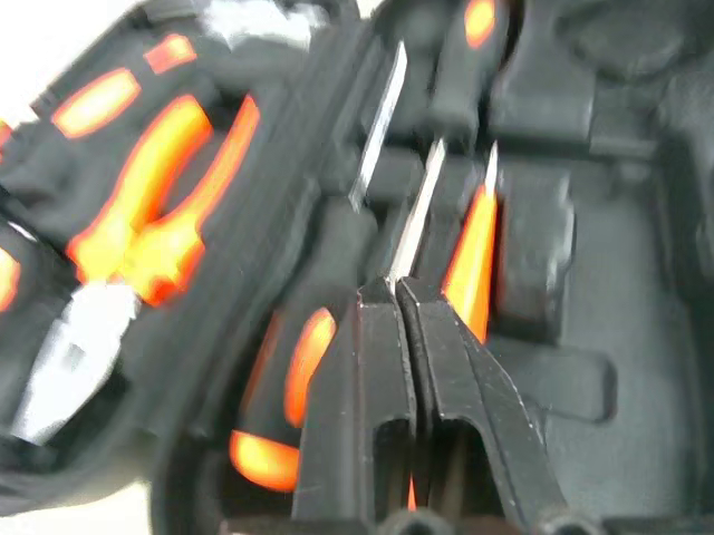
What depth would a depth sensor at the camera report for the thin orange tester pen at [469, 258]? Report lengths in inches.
4.7 inches

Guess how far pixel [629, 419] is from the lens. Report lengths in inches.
4.2 inches

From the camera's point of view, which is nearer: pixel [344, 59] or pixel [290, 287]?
pixel [290, 287]

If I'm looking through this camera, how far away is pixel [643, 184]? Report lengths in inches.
5.5 inches

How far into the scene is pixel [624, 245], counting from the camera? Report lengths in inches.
5.2 inches

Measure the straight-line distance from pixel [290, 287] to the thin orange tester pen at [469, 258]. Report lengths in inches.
2.0 inches

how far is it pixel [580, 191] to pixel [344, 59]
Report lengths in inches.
4.0 inches

